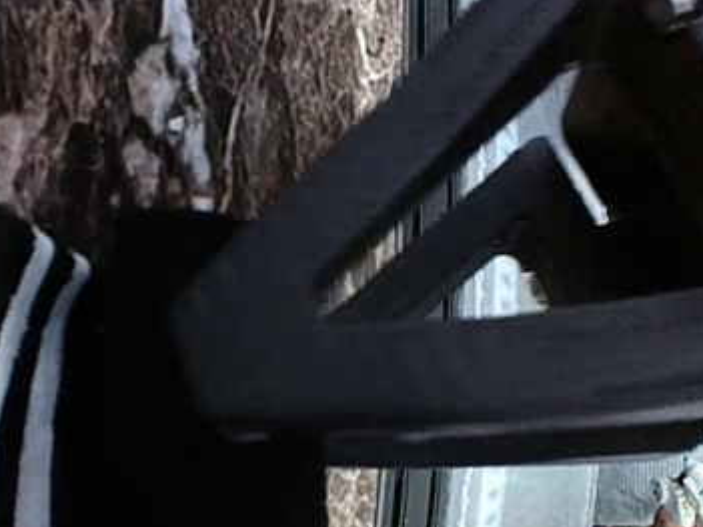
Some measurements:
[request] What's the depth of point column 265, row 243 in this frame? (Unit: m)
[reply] Around 0.070 meters
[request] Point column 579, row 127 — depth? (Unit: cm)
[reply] Around 12.1 centimeters
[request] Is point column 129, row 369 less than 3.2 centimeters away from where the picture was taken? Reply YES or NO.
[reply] NO
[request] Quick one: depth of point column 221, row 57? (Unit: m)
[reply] Around 0.120 meters
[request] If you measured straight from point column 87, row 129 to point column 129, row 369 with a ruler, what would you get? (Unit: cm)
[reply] Around 3.5 centimeters
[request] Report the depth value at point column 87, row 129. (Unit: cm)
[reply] Around 9.1 centimeters
